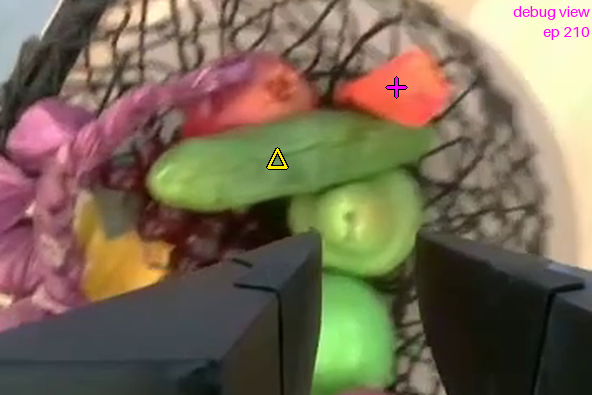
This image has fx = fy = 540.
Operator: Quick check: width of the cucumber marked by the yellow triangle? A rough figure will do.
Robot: ~4 centimeters
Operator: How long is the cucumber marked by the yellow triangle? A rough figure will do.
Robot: ~15 centimeters
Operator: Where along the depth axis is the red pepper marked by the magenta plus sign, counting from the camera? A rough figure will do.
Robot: ~26 centimeters
